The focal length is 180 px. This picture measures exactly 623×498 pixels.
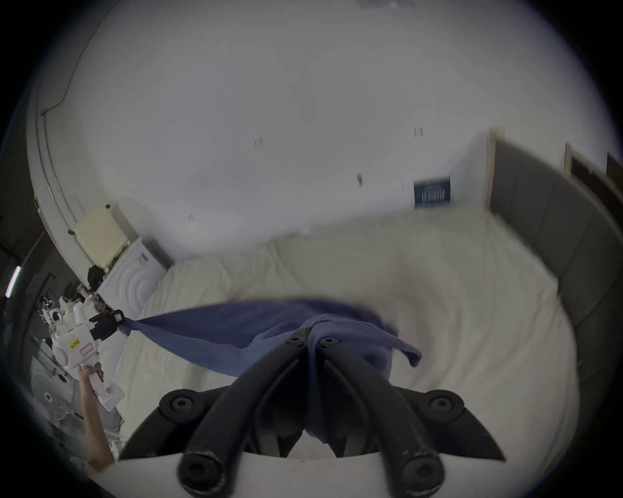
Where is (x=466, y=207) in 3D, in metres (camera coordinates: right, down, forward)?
(0.619, -0.164, 0.553)

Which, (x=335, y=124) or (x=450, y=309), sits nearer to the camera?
(x=450, y=309)

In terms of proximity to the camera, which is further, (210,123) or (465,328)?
(210,123)

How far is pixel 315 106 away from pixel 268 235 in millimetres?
670

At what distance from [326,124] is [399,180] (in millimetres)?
366

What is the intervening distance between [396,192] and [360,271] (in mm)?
403

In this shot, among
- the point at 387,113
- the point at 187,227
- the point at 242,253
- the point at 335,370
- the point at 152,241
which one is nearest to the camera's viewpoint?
the point at 335,370

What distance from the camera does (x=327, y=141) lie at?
61.8 cm

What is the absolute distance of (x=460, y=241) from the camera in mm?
467

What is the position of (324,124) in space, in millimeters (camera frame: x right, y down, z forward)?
(49, -458, 574)

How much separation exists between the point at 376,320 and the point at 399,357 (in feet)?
0.362

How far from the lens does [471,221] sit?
0.493m

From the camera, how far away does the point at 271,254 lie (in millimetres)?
748

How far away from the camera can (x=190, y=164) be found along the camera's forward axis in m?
0.733

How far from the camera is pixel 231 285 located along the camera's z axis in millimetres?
708

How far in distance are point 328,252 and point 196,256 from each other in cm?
108.2

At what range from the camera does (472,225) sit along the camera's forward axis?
483mm

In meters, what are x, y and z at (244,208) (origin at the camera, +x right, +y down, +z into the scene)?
(-0.338, -0.203, 0.877)

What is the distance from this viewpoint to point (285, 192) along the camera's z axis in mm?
787

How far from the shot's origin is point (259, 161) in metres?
0.704

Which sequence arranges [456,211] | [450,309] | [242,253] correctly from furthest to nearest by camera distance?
[242,253] > [456,211] > [450,309]

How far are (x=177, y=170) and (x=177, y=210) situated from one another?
11.25 inches

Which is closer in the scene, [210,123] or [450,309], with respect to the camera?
[450,309]
